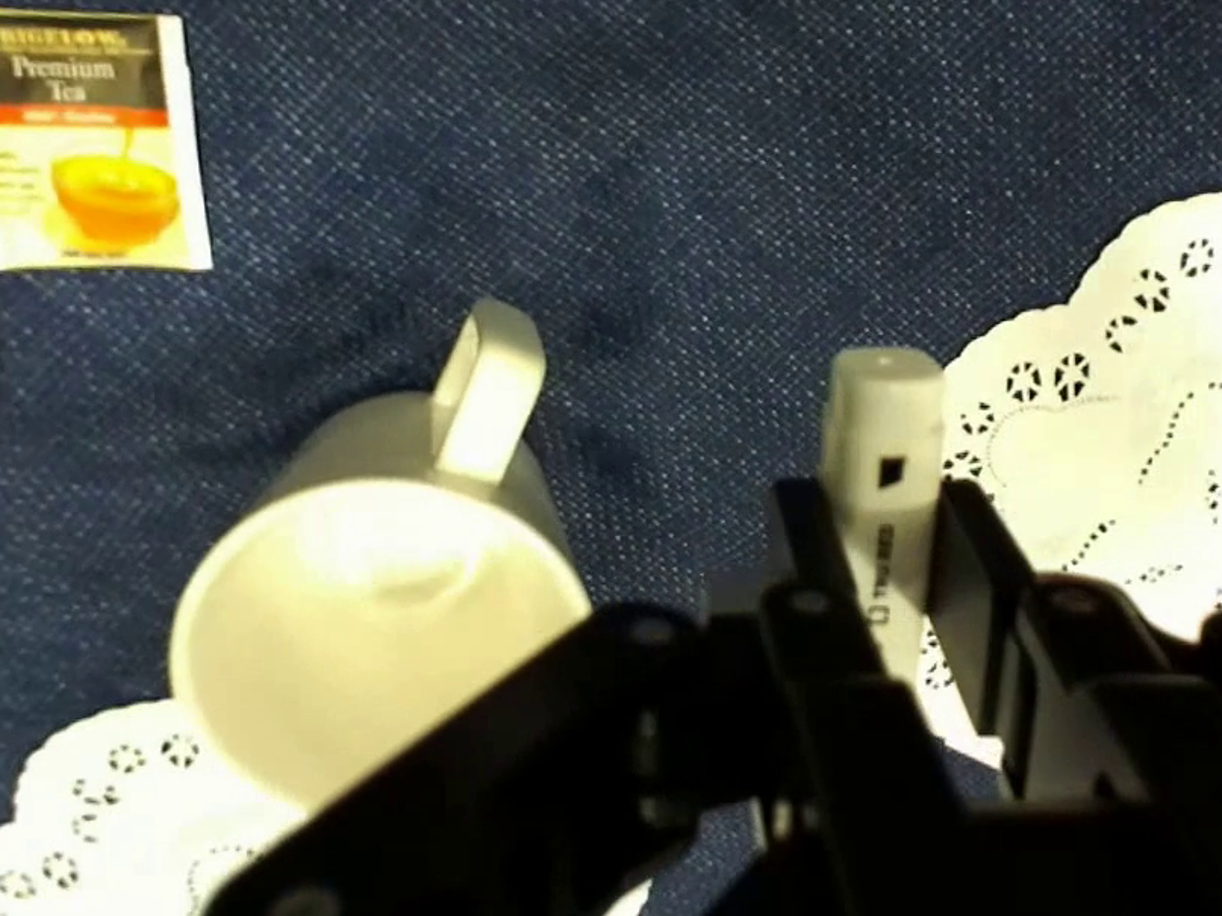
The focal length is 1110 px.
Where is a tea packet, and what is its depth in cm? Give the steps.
Location: (74, 140)
Opposite edges: (56, 10), (86, 268)
Size in pixels = √((86 - 56)² + (268 - 10)²) = 260 px
True size ≈ 6.3 cm
Distance = focal length · true size / size in pixels = 1110 · 6.3 / 260 = 26.9 cm
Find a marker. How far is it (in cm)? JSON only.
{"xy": [883, 433], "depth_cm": 15.8}
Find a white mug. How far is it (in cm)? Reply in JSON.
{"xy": [361, 639], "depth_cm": 32.0}
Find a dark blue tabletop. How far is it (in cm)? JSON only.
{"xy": [663, 109], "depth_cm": 31.0}
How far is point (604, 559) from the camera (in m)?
0.360
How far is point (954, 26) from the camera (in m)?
0.316
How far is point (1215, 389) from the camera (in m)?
0.377
